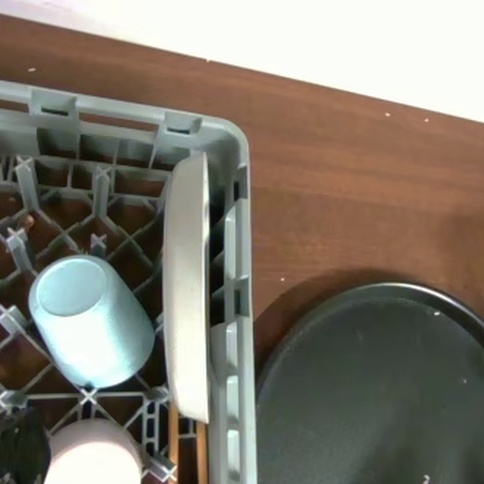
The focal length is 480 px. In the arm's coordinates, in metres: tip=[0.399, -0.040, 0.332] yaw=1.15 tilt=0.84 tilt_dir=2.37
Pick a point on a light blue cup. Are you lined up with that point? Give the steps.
Light blue cup: pixel (88, 315)
Where the gripper would land, going straight down: (133, 422)
Error right in the image ≈ -0.043 m
Error up in the image ≈ 0.064 m
Image right, in the arm's axes = (cos(yaw), sin(yaw)) = (cos(1.15), sin(1.15)) = (0.408, 0.913)
Image up, in the arm's axes = (-sin(yaw), cos(yaw)) = (-0.913, 0.408)
Move = error right * image right + error up * image up = -0.043 * (0.408, 0.913) + 0.064 * (-0.913, 0.408) = (-0.076, -0.013) m
Target = tip + move = (0.399, -0.040) + (-0.076, -0.013) = (0.323, -0.053) m
Distance to move = sqrt((-0.076)^2 + (-0.013)^2) = 0.077 m
Lined up (within 0.02 m)? 0.077 >= 0.02, so no
